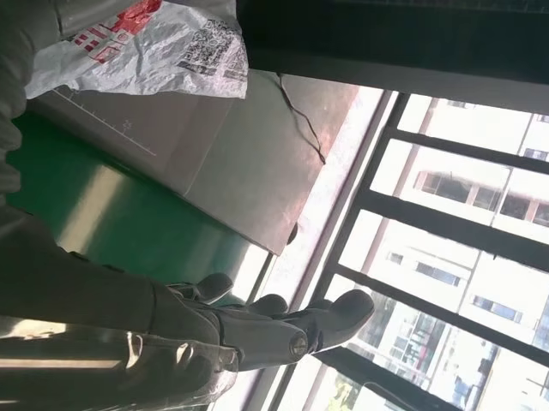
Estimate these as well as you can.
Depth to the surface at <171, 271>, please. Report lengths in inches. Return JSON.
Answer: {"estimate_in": 18.6}
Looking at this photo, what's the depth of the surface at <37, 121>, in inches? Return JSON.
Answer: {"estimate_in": 11.0}
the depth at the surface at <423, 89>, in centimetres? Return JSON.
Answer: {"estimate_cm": 27.3}
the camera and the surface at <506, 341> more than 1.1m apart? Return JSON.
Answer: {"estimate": true}
